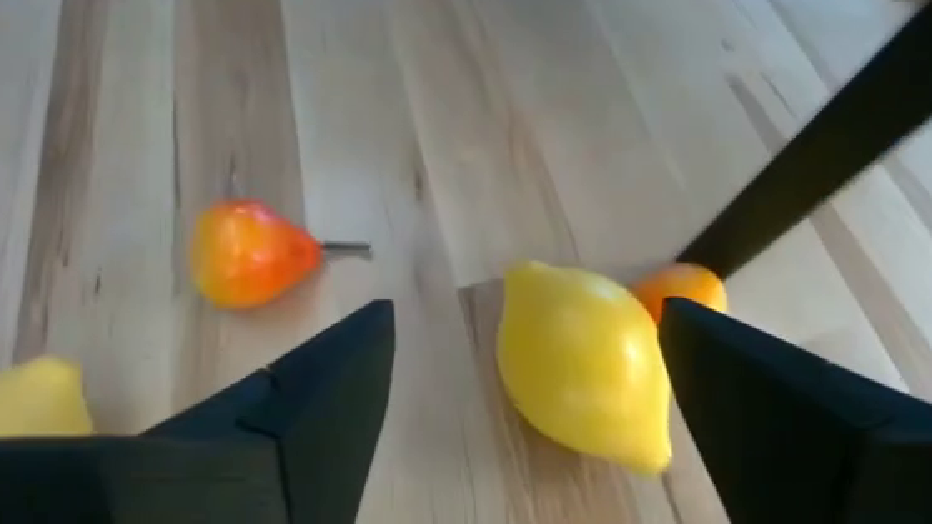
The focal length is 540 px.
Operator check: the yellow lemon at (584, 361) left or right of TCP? right
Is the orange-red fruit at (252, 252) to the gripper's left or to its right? left
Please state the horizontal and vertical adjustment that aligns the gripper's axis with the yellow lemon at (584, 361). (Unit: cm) right: 1.3 centimeters, down: 2.2 centimeters
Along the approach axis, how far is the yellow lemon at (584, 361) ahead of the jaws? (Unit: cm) 1.6 centimeters
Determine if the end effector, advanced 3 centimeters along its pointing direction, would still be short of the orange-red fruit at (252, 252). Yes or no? yes
